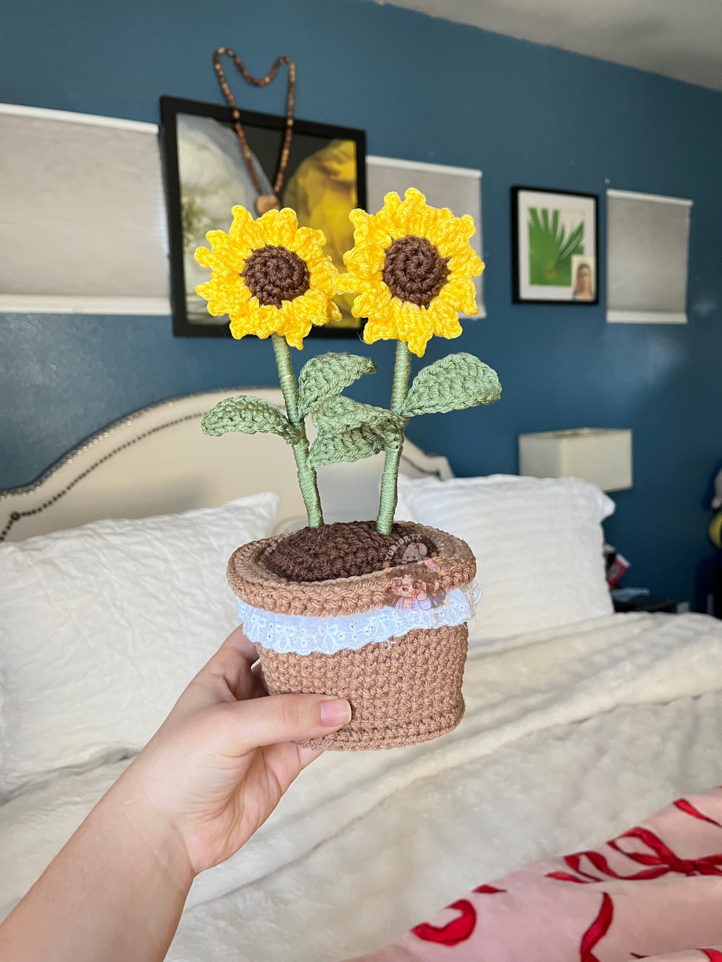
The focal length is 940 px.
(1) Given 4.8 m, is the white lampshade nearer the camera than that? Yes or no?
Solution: yes
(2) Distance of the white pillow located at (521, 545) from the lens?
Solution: ~2.07 m
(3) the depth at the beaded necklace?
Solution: ~2.18 m
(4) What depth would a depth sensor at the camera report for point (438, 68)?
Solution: ~2.55 m
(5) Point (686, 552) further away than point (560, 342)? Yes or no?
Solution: yes
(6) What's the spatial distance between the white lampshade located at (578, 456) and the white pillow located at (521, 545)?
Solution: ~0.67 m
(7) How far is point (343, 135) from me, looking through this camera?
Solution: ~2.34 m
